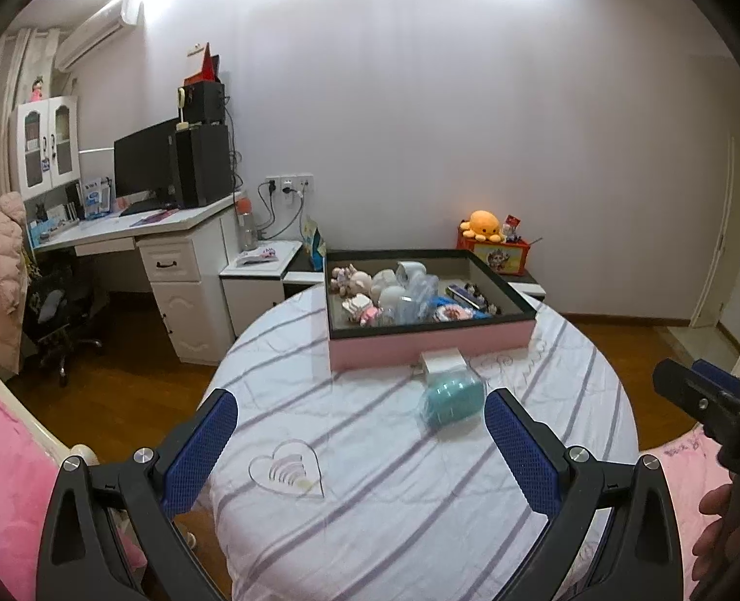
Input: Estimate the distance from the camera to the spot at x=228, y=192.
Output: 4.2 feet.
Input: the depth at the spot at x=384, y=133?
Output: 4.1 feet.
Input: Depth reading at the spot at x=432, y=414?
Output: 0.9 feet.
Input: Which of the spot at x=213, y=351 and the spot at x=120, y=276 is at the front, depth-wise?
Output: The spot at x=213, y=351.
Input: Depth to the spot at x=333, y=461, please.
Output: 0.8 feet.
Input: Depth to the spot at x=497, y=100, please.
Output: 3.7 feet.
